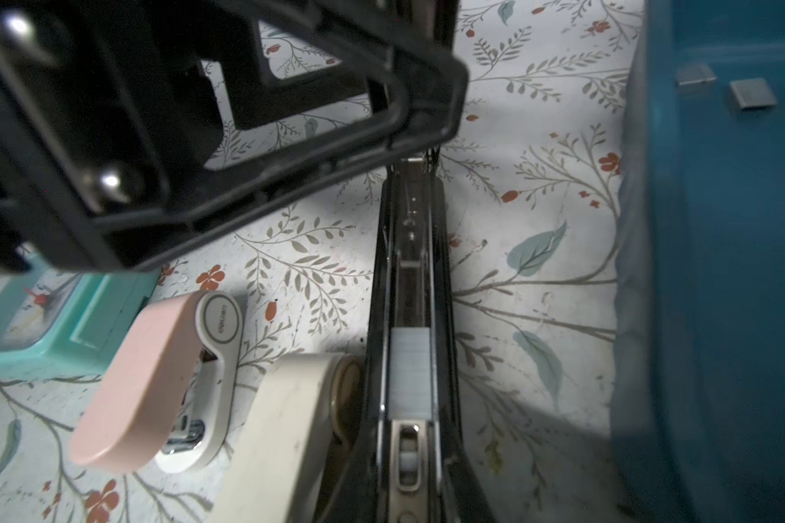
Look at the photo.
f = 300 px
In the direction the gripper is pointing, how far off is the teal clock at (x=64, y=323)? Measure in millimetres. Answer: Approx. 48 millimetres.
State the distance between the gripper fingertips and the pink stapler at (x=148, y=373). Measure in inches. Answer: 3.6 inches in a straight line.
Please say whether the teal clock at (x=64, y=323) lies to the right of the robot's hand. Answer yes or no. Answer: No
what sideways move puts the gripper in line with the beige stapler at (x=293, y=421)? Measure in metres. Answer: I'd say 0.033 metres left.
